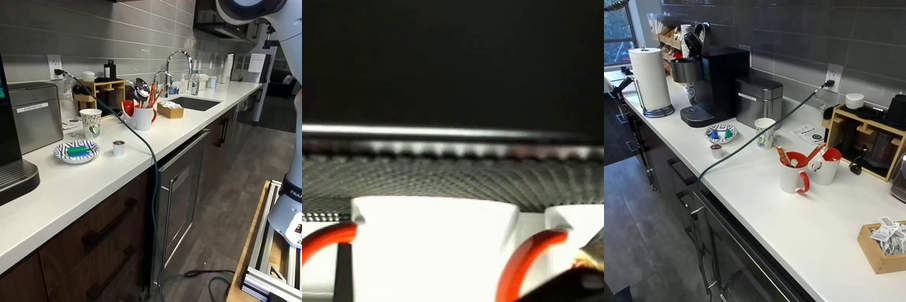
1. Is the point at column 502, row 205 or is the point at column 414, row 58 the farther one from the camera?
the point at column 502, row 205
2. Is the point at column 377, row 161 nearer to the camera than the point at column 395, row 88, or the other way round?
the point at column 395, row 88
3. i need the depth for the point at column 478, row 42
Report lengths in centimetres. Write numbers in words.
thirteen centimetres
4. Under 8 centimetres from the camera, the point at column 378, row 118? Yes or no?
no
